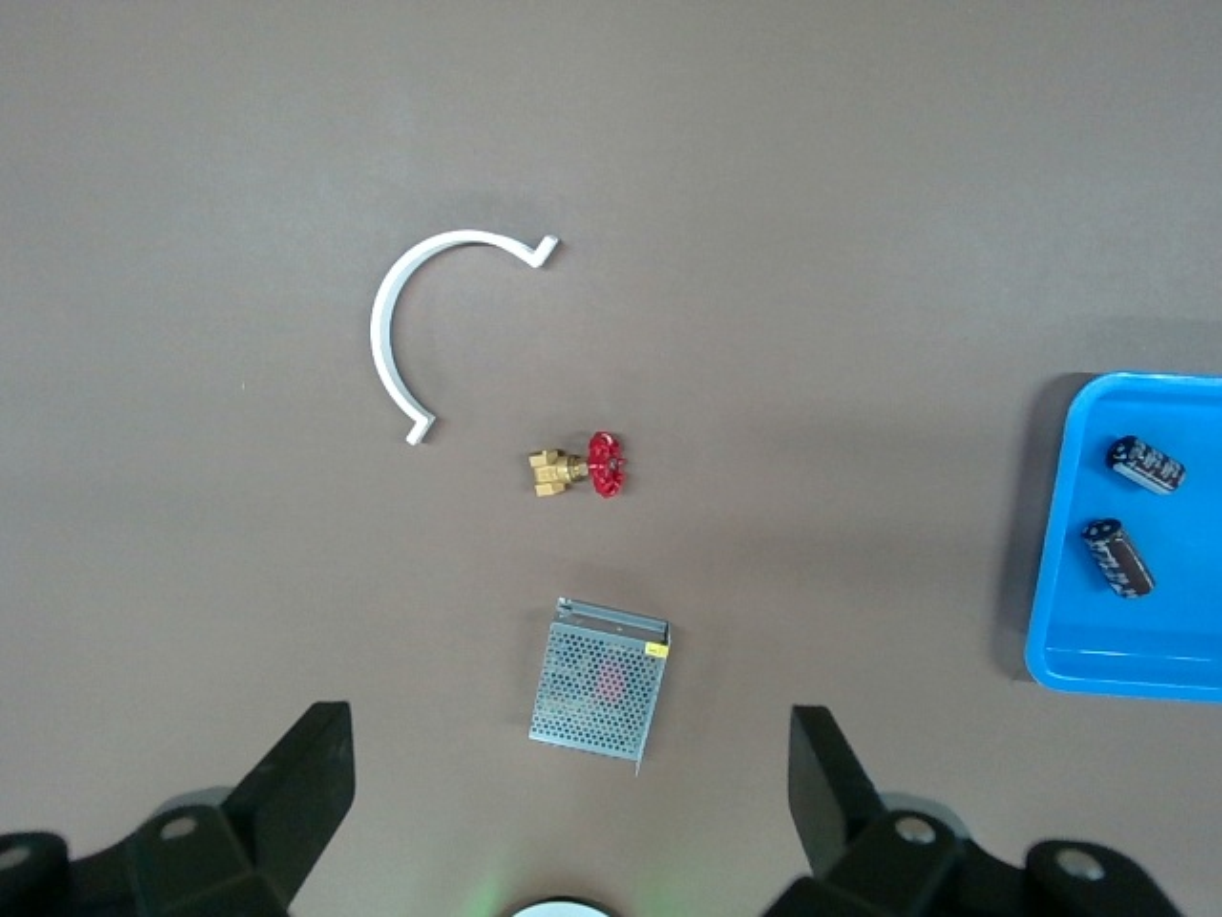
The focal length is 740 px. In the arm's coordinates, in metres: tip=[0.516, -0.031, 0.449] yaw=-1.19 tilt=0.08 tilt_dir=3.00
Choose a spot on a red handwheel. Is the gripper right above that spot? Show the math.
Red handwheel: pixel (604, 459)
Going straight down, the gripper lands at: (626, 455)
Gap right in the image ≈ -0.017 m
Gap up in the image ≈ 0.004 m
Image right, in the arm's axes = (cos(yaw), sin(yaw)) = (cos(-1.19), sin(-1.19)) = (0.372, -0.928)
Image up, in the arm's axes = (-sin(yaw), cos(yaw)) = (0.928, 0.372)
Move = gap right × image right + gap up × image up = -0.017 × (0.372, -0.928) + 0.004 × (0.928, 0.372) = (-0.003, 0.017) m
New position = tip + move = (0.516, -0.031) + (-0.003, 0.017) = (0.513, -0.014) m
Distance to move = √((-0.003)² + 0.017²) = 0.017 m
Lined up (within 0.02 m)? 0.017 < 0.02, so yes
